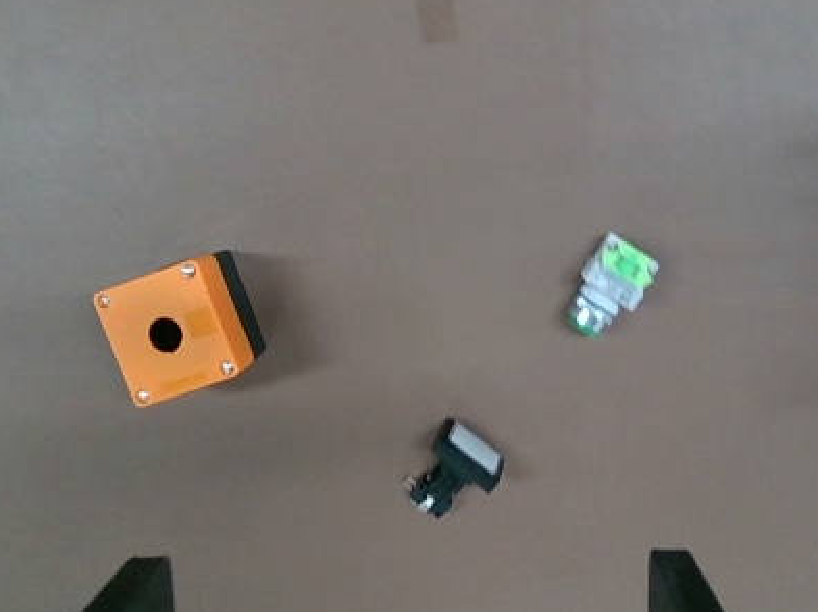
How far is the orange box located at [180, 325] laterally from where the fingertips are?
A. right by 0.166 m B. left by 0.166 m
B.

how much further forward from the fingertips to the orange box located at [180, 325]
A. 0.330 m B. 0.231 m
A.

